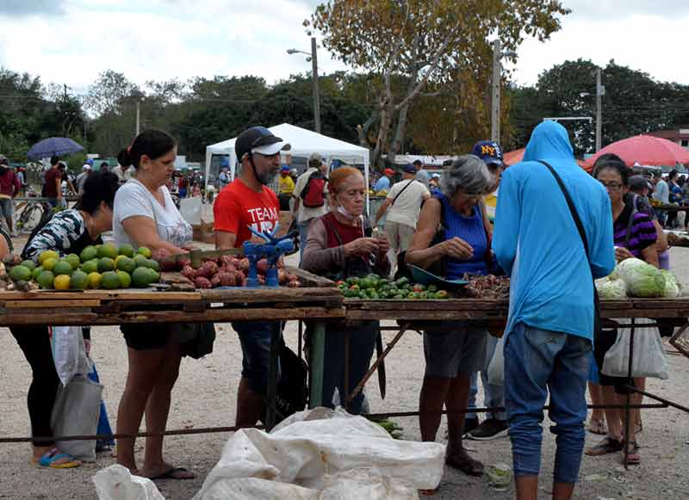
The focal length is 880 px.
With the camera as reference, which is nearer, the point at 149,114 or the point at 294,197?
the point at 294,197

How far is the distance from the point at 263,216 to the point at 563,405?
1975 mm

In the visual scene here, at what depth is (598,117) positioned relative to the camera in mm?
50656

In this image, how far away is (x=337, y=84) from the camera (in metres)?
37.7

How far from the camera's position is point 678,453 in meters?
5.82

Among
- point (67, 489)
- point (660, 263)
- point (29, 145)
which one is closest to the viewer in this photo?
point (67, 489)

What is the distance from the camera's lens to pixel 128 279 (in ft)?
13.2

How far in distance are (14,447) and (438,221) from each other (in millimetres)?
3096

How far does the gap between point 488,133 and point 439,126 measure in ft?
10.7

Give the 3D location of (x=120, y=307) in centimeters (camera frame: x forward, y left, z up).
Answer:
(380, 97, -25)

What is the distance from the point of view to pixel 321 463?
3643mm

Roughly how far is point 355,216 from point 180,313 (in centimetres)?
142

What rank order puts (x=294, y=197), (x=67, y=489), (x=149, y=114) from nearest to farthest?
(x=67, y=489) < (x=294, y=197) < (x=149, y=114)

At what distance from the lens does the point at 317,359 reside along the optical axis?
429 cm

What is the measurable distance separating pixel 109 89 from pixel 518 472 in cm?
7920

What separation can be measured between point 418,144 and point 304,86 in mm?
22607

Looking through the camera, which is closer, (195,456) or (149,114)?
(195,456)

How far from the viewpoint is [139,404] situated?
467 cm

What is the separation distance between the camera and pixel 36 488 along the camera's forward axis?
4.86 metres

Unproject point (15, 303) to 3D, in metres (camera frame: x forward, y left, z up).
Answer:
(3.68, 1.37, -0.22)

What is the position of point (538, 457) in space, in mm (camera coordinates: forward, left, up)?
(4047, -893, -955)

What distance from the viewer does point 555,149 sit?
13.6 feet

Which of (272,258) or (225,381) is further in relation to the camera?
(225,381)
